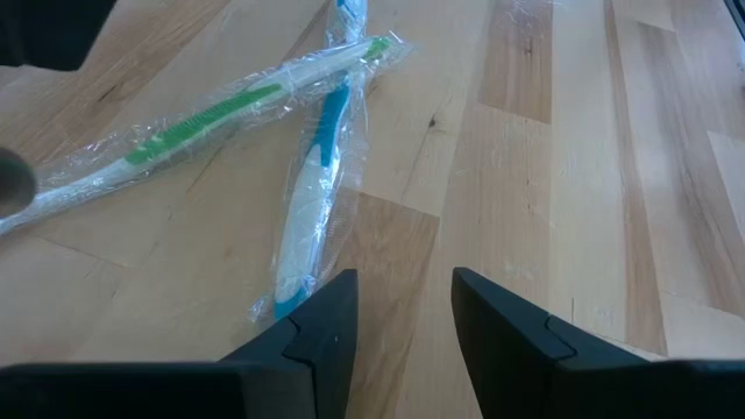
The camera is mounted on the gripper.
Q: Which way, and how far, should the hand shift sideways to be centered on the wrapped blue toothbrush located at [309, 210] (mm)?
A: Just about 33 millimetres to the left.
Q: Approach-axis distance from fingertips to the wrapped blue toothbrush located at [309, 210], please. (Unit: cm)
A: Roughly 2.6 centimetres.
